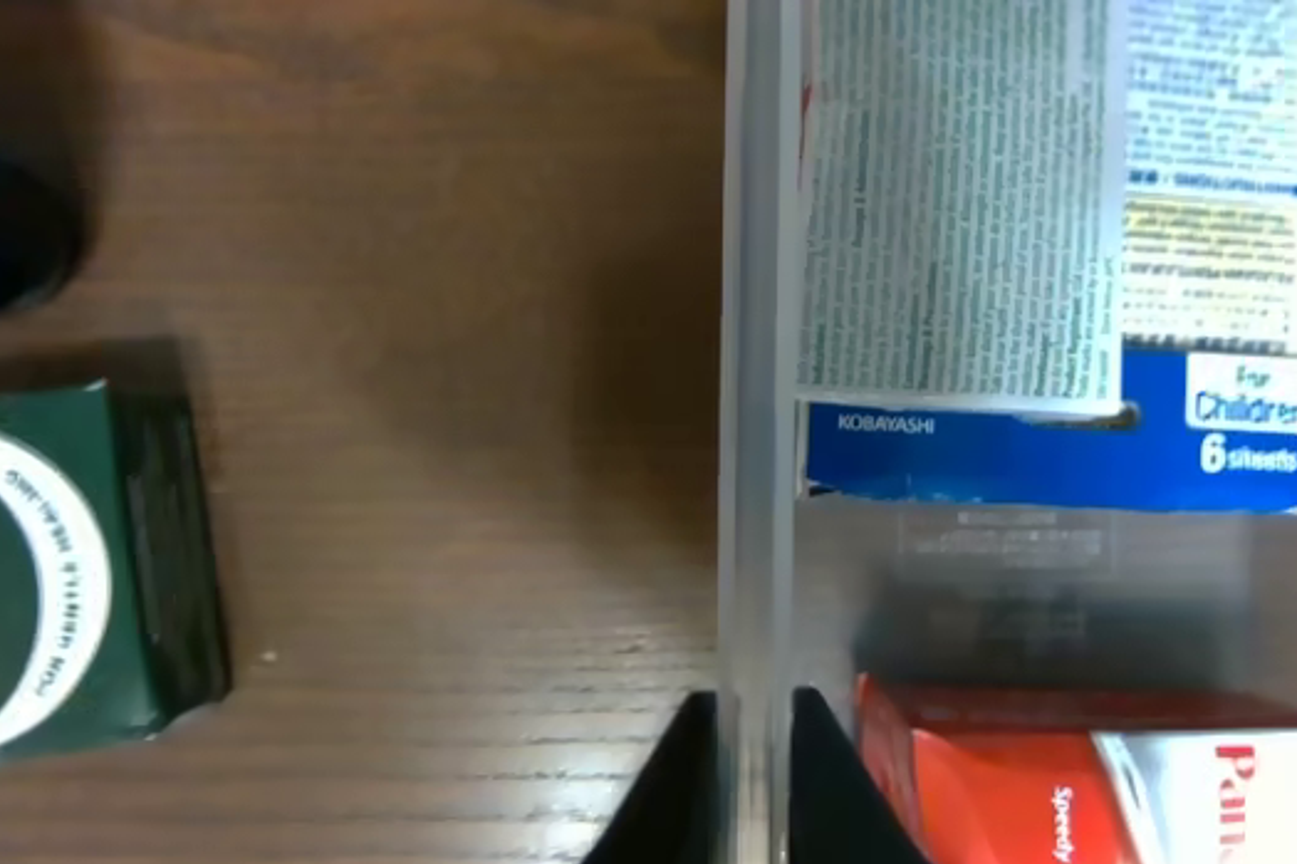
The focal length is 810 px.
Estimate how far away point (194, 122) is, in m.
0.160
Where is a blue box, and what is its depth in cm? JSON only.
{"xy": [1216, 444], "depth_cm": 14.3}
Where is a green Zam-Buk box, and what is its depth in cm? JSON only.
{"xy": [77, 590], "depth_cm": 13.6}
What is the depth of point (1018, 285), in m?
0.115
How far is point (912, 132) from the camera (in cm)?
11.5
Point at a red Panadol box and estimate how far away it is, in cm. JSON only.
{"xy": [1063, 790], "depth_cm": 12.7}
